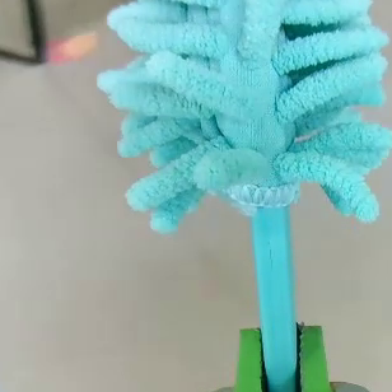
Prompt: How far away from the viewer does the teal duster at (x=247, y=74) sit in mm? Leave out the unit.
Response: 100

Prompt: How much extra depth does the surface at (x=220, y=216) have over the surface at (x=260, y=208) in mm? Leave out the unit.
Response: 254

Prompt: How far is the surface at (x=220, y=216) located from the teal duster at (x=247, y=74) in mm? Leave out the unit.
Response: 266

